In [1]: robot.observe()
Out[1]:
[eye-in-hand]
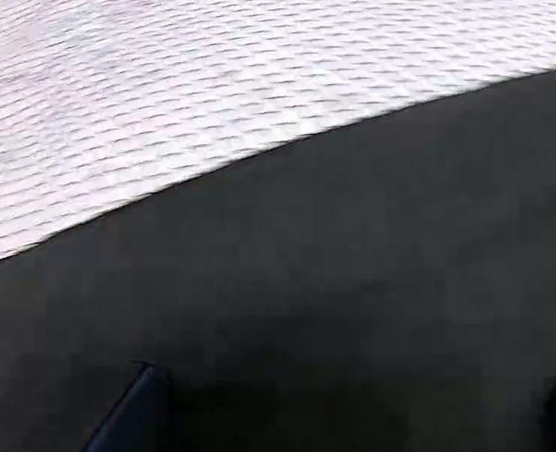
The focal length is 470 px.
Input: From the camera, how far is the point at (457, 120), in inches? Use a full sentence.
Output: The point at (457, 120) lies at roughly 6.8 in from the camera.
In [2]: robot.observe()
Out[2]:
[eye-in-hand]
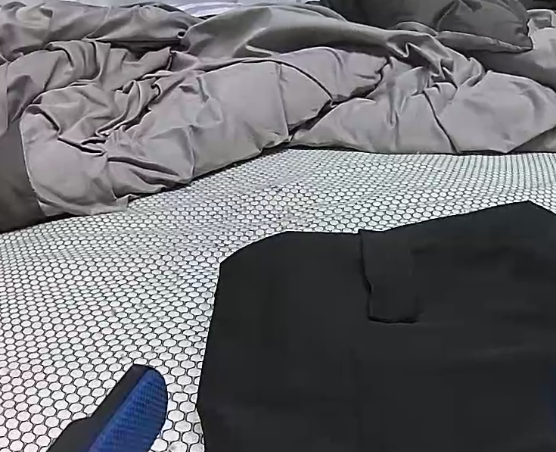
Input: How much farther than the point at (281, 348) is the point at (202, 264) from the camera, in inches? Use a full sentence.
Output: The depth gap between the point at (281, 348) and the farther point at (202, 264) is 5.9 in.
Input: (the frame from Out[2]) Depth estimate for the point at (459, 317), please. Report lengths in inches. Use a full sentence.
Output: The z-distance from the camera to the point at (459, 317) is 11.7 in.
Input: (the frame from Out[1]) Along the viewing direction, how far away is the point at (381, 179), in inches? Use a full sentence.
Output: The distance between the lens and the point at (381, 179) is 6.5 in.
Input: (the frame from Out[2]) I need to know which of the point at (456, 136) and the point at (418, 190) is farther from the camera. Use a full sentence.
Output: Looking at the point at (456, 136) and the point at (418, 190), the one further back is the point at (456, 136).
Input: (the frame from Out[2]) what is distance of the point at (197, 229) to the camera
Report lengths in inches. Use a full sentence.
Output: In camera coordinates, the point at (197, 229) has a depth of 20.6 in.
